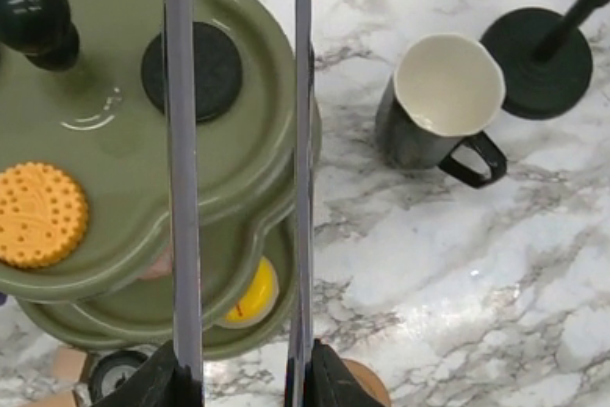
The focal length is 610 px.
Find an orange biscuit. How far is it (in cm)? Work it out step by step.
Location: (30, 208)
Edge pixels: (32, 163), (32, 268)
Size in the image = 268 − 163 = 105 px
Actual size ≈ 4.7 cm
Depth = focal length × actual size ÷ size in the image = 610 × 4.7 ÷ 105 = 27.3 cm
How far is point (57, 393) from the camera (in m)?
0.500
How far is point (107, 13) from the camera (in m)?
0.286
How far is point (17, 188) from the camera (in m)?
0.272
